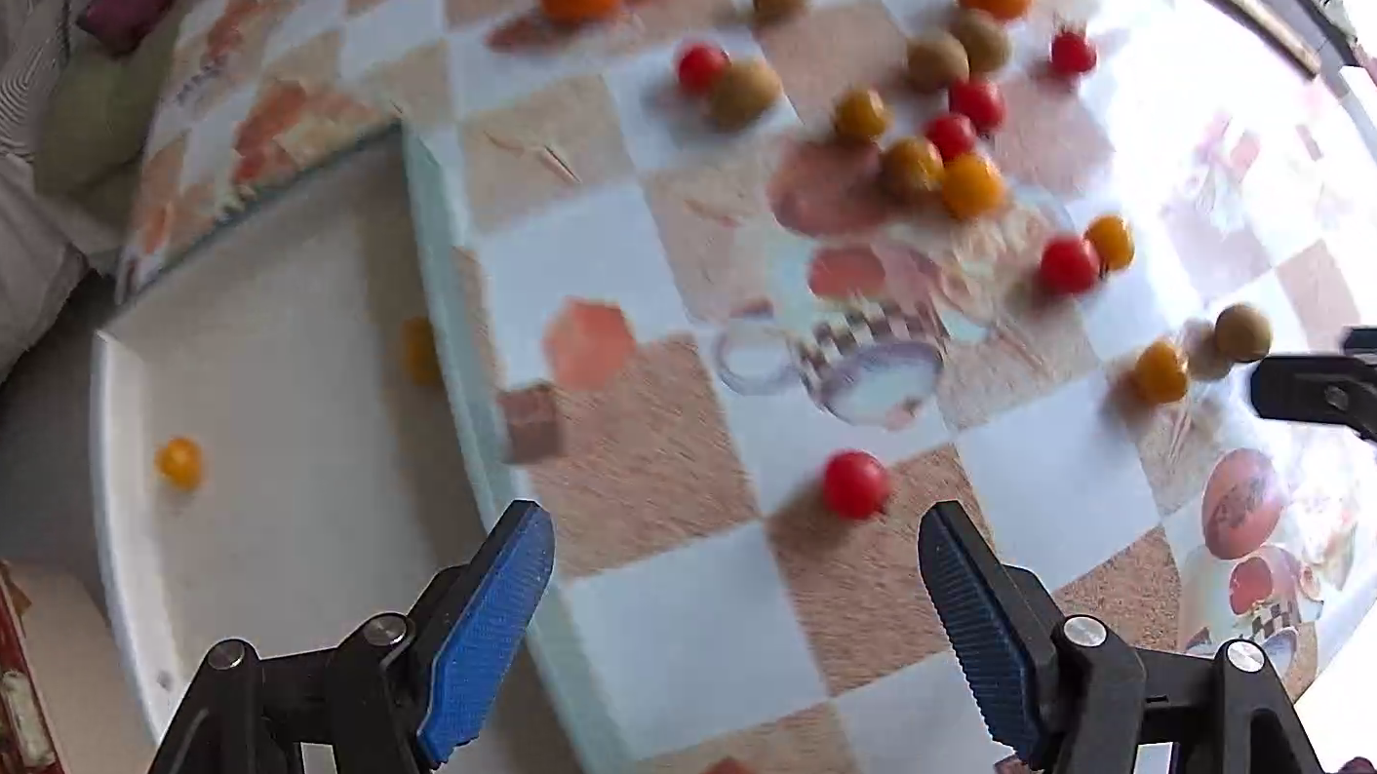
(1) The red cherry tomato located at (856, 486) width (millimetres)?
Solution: 19 mm
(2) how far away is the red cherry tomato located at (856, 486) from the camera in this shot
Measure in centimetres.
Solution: 16.5 cm
